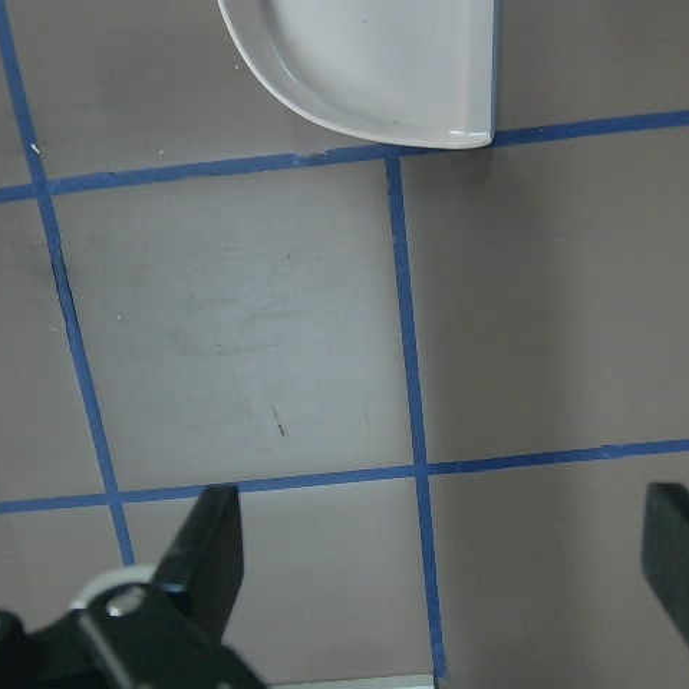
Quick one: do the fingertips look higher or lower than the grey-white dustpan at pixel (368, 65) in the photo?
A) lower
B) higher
A
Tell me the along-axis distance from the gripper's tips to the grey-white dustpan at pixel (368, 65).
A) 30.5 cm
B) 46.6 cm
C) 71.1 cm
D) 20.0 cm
A
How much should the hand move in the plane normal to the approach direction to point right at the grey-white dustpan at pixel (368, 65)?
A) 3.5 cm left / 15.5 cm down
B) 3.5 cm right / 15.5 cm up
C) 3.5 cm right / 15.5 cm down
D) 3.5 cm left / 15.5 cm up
D
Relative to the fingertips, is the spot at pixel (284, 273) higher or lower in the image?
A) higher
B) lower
A
